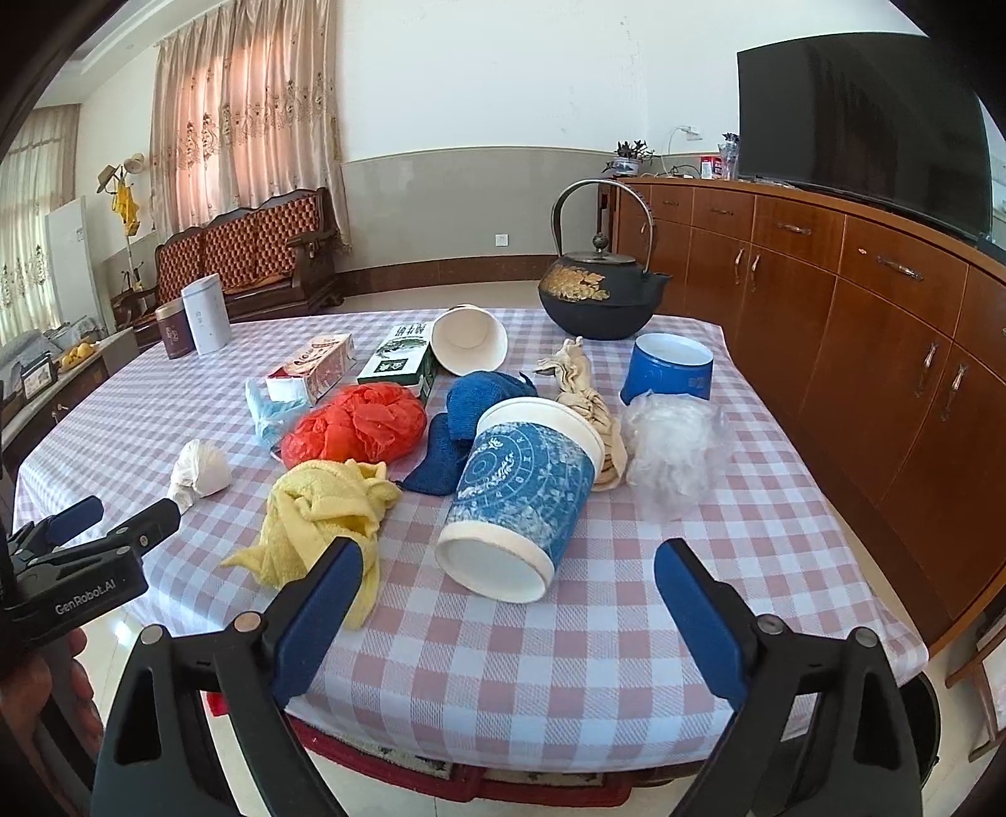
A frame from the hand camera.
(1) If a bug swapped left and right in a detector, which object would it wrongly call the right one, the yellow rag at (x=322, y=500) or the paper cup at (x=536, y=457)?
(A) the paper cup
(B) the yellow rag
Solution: B
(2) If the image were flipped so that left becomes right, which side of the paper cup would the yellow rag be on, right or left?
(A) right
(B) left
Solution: A
